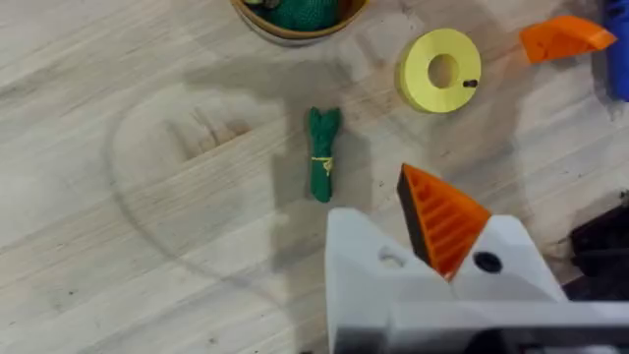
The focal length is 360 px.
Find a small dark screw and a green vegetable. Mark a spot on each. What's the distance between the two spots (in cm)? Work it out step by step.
Small dark screw: at (472, 84), depth ~ 40.9 cm
Green vegetable: at (322, 155), depth ~ 38.7 cm
Offset across the image ~ 19.1 cm
Depth offset = 40.9 - 38.7 = 2.2 cm
Distance = sqrt(offset across the image**2 + depth offset**2) = sqrt(19.1**2 + 2.2**2) = 19.2 cm
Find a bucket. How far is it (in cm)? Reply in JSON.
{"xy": [294, 15], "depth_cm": 34.5}
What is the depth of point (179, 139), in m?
0.39
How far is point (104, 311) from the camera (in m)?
0.38
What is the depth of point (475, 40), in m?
0.42
